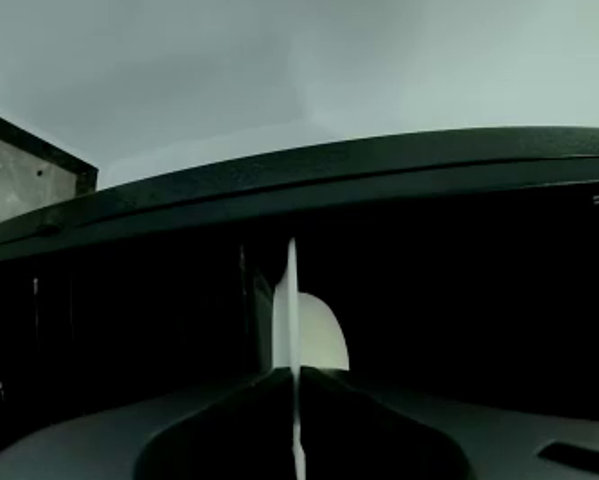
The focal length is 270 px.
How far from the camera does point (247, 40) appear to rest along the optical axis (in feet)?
1.253

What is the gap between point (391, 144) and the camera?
12.3 cm

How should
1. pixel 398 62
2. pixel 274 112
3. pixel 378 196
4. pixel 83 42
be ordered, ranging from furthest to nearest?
pixel 274 112 > pixel 398 62 > pixel 83 42 > pixel 378 196

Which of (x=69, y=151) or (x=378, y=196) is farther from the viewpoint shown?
(x=69, y=151)

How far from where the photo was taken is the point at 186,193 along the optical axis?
0.132 metres

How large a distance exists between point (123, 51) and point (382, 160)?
48.6 cm

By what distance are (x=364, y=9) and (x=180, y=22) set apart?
283 millimetres

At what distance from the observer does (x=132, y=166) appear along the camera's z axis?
0.640 meters

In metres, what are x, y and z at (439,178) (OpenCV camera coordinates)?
(0.067, -0.029, 0.120)

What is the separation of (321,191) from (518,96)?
75.2 centimetres

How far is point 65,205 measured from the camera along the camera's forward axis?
0.464 feet

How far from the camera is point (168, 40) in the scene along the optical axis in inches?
13.79

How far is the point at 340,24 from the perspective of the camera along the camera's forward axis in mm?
366

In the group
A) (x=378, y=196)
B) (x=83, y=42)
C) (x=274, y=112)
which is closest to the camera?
(x=378, y=196)

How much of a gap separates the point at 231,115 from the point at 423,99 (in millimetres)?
450

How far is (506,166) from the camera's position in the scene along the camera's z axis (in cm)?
11.6

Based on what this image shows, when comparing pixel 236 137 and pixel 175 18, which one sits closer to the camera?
pixel 175 18

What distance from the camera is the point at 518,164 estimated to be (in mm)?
115

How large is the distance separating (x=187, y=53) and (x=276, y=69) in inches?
6.41

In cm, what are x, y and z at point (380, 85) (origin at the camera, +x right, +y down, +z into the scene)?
(17.5, -33.1, 52.3)

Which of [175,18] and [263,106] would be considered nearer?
[175,18]

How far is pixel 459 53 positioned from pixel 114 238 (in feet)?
2.064

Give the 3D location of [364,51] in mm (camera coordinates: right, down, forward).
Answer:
(121, -345, 429)
